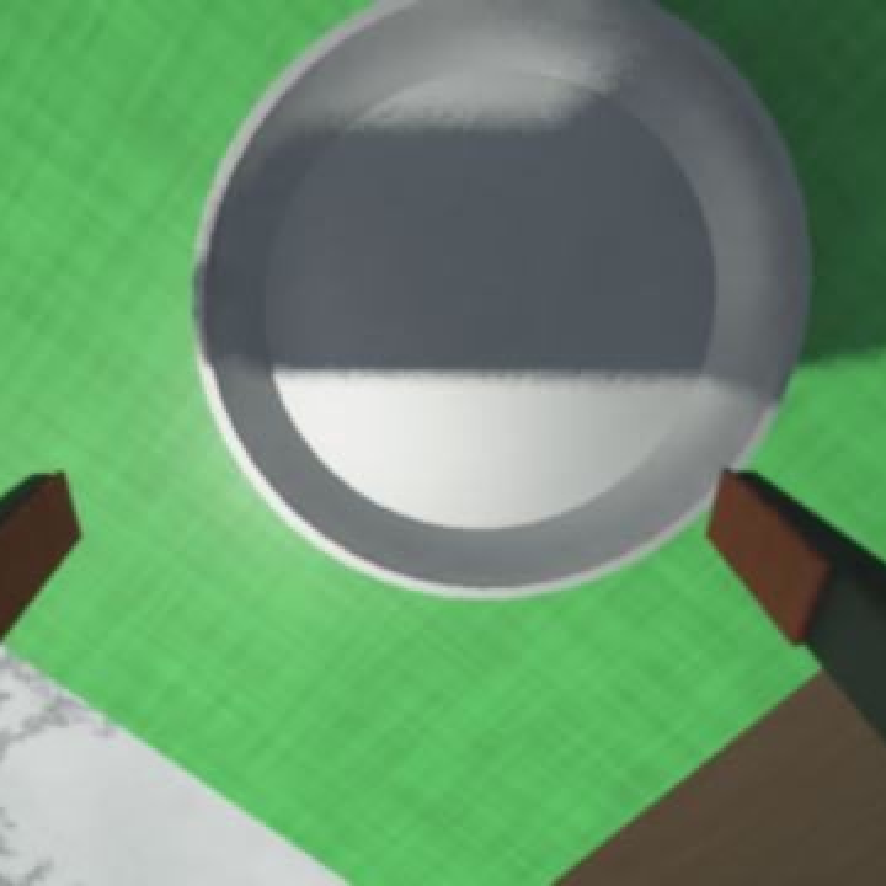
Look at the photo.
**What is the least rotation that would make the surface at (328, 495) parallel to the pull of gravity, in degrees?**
48°

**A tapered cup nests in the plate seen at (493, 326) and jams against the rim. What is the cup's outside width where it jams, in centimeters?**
15.7 cm

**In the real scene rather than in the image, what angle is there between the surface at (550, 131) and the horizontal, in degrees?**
0°

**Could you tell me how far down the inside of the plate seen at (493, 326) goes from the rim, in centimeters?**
1.6 cm

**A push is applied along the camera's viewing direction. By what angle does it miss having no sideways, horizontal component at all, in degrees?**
16°

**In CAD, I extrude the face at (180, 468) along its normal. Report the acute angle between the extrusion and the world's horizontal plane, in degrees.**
90°

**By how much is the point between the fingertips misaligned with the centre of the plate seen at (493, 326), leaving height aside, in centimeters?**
3.5 cm

